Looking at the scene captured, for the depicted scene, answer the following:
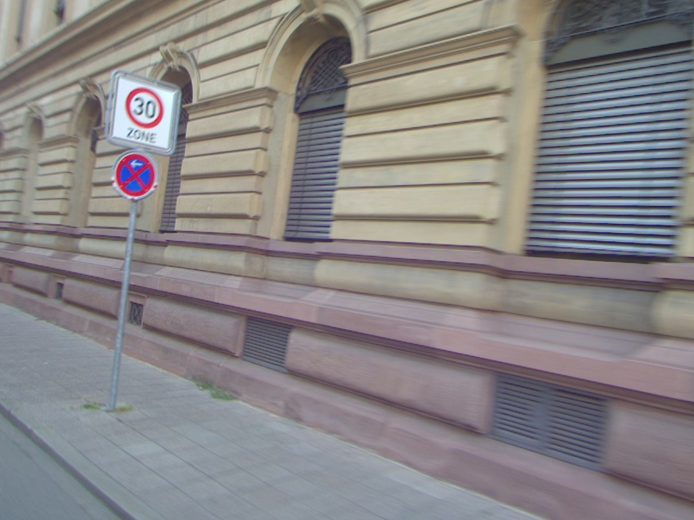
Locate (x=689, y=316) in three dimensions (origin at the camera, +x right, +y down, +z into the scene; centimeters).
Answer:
(216, 35, 376)

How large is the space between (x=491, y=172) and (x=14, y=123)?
14012 millimetres

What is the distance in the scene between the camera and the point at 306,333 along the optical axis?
234 inches

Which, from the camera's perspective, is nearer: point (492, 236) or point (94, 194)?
point (492, 236)

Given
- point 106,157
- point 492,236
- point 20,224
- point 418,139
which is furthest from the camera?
point 20,224

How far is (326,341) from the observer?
5.70 m

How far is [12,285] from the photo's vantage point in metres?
12.8

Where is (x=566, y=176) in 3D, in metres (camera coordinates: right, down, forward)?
(1.83, -0.67, 4.93)

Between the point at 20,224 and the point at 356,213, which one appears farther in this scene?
the point at 20,224

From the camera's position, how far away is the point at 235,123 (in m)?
7.53

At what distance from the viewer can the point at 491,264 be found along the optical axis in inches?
191

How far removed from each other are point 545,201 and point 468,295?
3.47 ft

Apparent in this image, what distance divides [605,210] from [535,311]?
0.94m

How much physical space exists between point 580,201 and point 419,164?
1.42m

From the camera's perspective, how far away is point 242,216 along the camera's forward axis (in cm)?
730

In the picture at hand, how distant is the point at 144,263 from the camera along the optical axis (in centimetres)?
949

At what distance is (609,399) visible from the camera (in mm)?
3987

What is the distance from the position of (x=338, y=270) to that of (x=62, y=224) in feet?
26.9

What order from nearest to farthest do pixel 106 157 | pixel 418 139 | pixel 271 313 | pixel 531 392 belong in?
1. pixel 531 392
2. pixel 418 139
3. pixel 271 313
4. pixel 106 157

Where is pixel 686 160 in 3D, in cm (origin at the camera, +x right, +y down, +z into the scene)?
(243, -69, 429)

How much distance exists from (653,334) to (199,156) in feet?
19.8

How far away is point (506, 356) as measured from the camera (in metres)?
4.34
